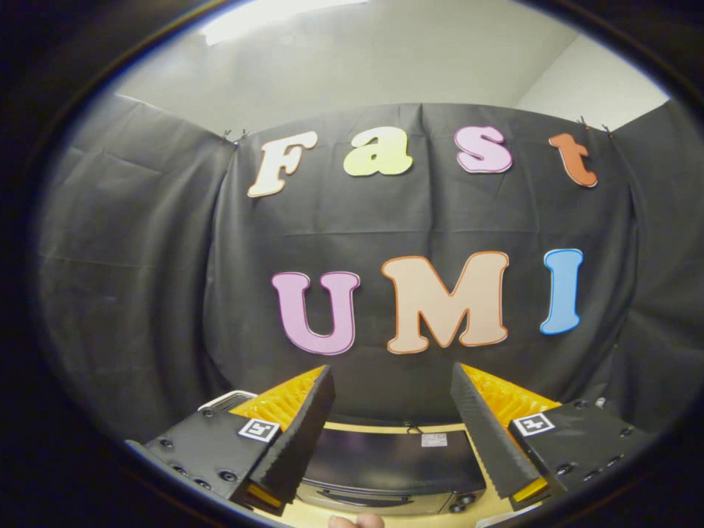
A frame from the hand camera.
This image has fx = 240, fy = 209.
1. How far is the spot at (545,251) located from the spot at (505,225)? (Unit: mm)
The distance is about 158 mm.
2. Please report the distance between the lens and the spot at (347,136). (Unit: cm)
It's about 76.2 cm away.
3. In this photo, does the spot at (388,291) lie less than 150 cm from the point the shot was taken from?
Yes.
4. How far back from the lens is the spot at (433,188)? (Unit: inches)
25.4 in.
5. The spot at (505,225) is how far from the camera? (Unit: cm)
The spot at (505,225) sits about 58.0 cm away.
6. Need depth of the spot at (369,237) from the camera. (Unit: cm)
Estimated at 68.4 cm.
